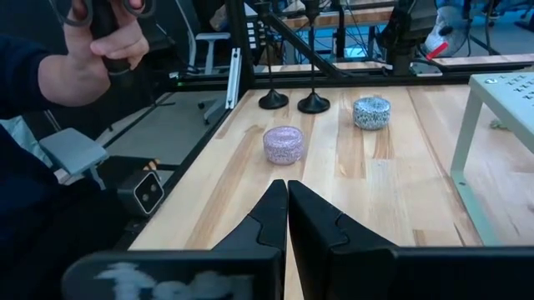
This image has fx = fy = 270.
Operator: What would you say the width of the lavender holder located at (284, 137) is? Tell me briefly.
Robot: roughly 6.0 centimetres
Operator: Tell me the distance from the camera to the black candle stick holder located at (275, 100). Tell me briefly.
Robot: Its depth is about 59.8 centimetres.
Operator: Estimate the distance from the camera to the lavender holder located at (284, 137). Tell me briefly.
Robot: Looks like 41.3 centimetres.
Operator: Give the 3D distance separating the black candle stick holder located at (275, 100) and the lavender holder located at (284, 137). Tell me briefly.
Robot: I'd say 20.6 centimetres.
